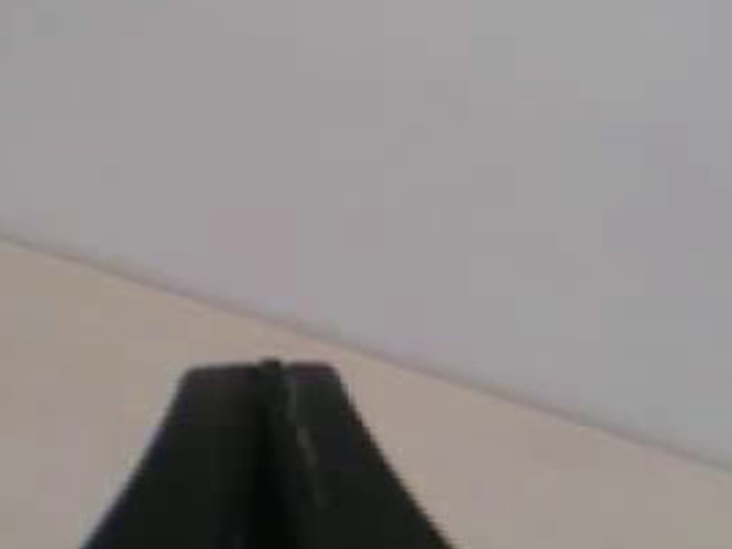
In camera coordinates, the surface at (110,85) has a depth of 65 cm.
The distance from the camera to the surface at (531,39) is 60 cm.
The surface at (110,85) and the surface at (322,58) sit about 11 cm from each other.
